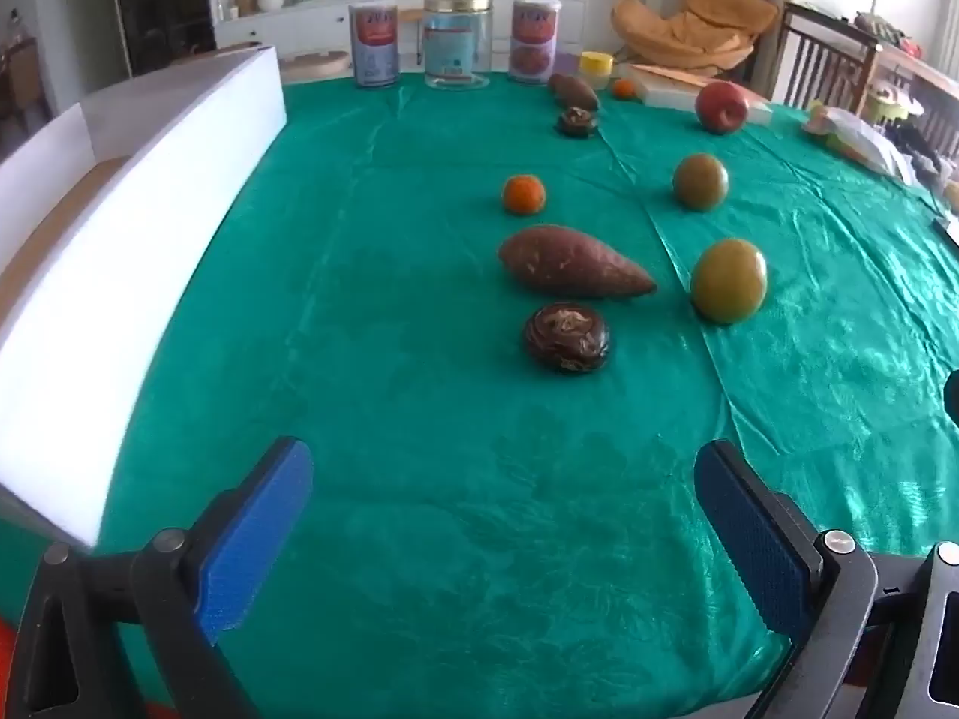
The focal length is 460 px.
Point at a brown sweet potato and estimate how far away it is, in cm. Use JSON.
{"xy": [571, 262], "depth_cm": 25.5}
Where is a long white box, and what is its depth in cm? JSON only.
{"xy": [132, 233], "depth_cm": 20.5}
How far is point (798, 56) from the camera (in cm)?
177.4
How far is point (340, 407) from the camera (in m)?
0.216
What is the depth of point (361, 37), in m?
0.505
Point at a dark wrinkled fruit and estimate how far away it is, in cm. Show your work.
Pixel: (567, 337)
Edges: (522, 332), (609, 345)
Apparent size = √((609 − 522)² + (345 − 332)²) = 88 px
Physical size ≈ 4.4 cm
Distance from the camera = focal length × physical size ÷ apparent size = 460 × 4.4 ÷ 88 = 23.0 cm
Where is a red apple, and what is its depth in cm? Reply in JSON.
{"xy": [721, 106], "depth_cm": 47.3}
